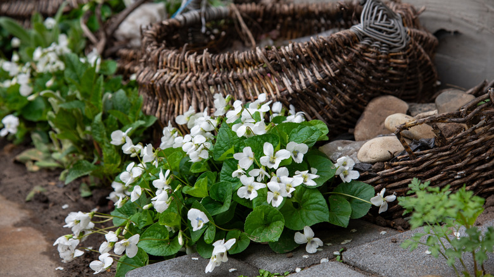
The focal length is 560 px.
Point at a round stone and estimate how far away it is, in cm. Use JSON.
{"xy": [380, 149], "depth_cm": 58.0}
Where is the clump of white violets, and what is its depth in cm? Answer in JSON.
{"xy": [196, 154], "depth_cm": 55.5}
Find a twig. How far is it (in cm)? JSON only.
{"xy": [244, 25], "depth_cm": 90.7}
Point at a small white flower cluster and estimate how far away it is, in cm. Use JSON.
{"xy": [277, 179], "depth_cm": 52.2}
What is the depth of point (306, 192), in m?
0.54
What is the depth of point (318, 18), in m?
0.91
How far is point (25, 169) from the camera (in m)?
0.90
